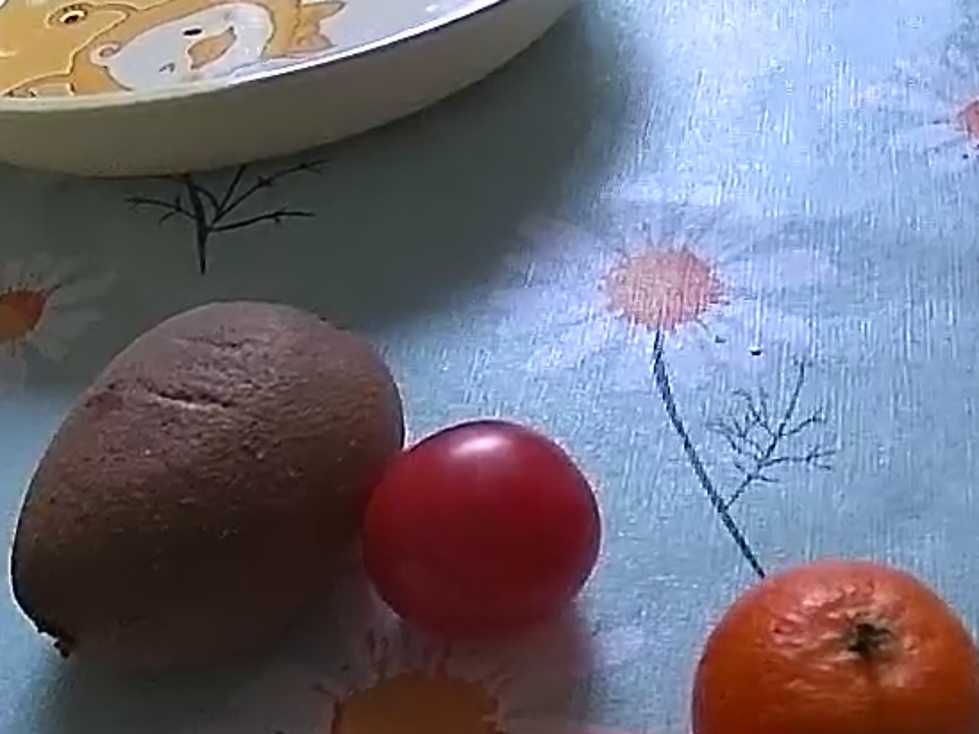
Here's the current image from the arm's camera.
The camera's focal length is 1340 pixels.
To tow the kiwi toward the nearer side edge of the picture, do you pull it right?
no
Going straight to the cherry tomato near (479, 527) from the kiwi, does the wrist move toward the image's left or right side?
right
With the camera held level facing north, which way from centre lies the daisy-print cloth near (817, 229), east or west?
east
